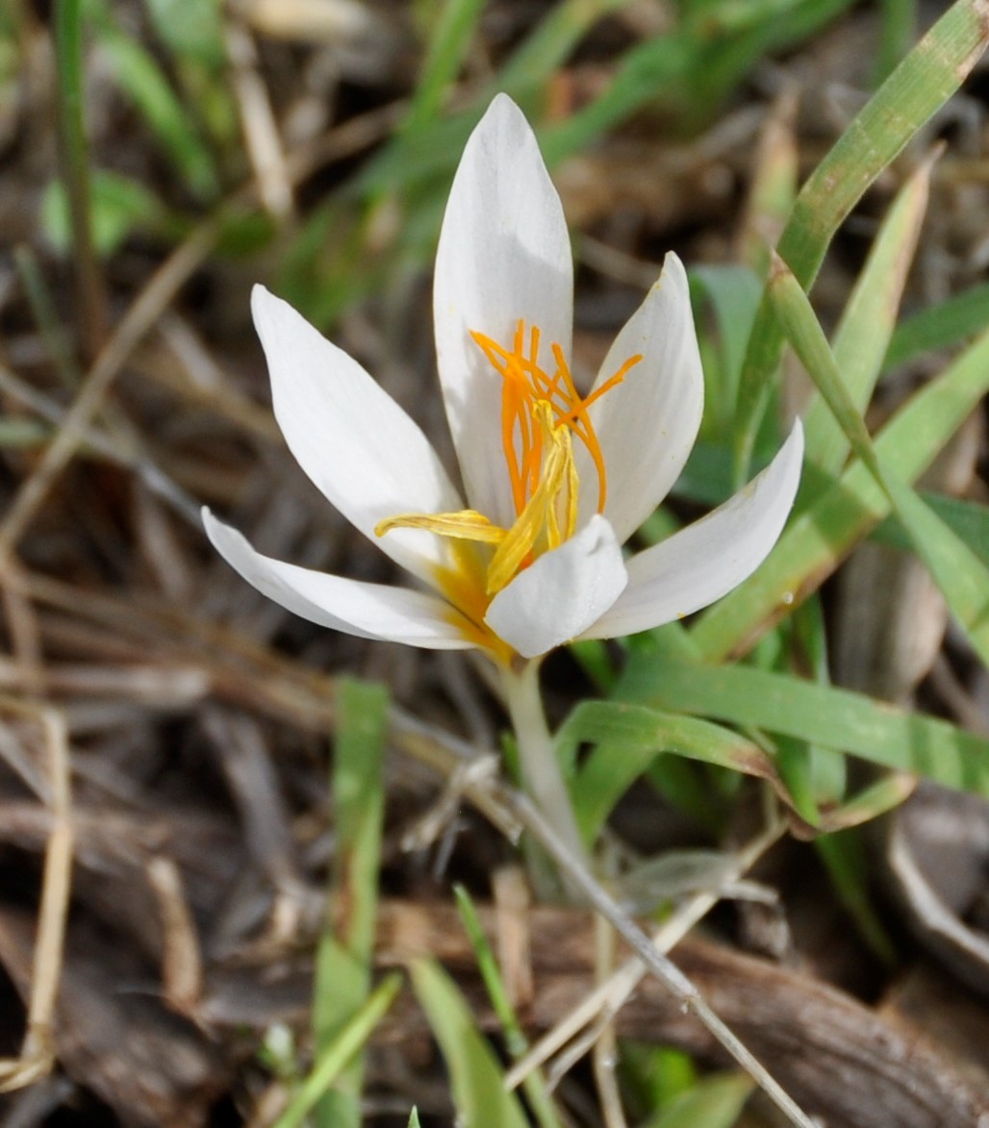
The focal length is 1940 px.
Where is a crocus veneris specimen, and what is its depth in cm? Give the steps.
Location: (511, 447)
Opposite edges: (466, 149), (596, 637)
Size in pixels = √((596 − 466)² + (637 − 149)²) = 505 px
Real size ≈ 3.0 cm
Distance from the camera = focal length × real size ÷ size in pixels = 1940 × 3.0 ÷ 505 = 11.5 cm
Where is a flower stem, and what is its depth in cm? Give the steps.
Location: (540, 755)
Opposite edges: (511, 669), (576, 859)
Size in pixels = √((576 − 511)² + (859 − 669)²) = 201 px
Real size ≈ 1.3 cm
Distance from the camera = focal length × real size ÷ size in pixels = 1940 × 1.3 ÷ 201 = 12.5 cm
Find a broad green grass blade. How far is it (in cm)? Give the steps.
Location: (870, 323)
Opposite edges: (801, 506), (927, 161)
Size in pixels = √((927 − 801)² + (506 − 161)²) = 367 px
Real size ≈ 2.3 cm
Distance from the camera = focal length × real size ÷ size in pixels = 1940 × 2.3 ÷ 367 = 12.2 cm
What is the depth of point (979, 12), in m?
0.11
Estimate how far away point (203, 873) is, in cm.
14.6
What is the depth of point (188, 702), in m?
0.16
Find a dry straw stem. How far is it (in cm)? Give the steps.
Location: (631, 972)
Opposite edges: (512, 1088), (782, 823)
Size in pixels = √((782 − 512)² + (1088 − 823)²) = 378 px
Real size ≈ 2.5 cm
Distance from the camera = focal length × real size ÷ size in pixels = 1940 × 2.5 ÷ 378 = 12.8 cm
